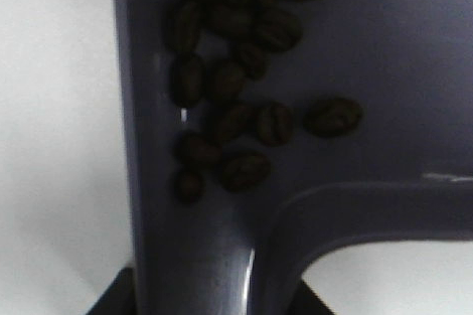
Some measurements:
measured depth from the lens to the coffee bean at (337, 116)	12.0 cm.
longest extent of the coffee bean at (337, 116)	1.4 cm.
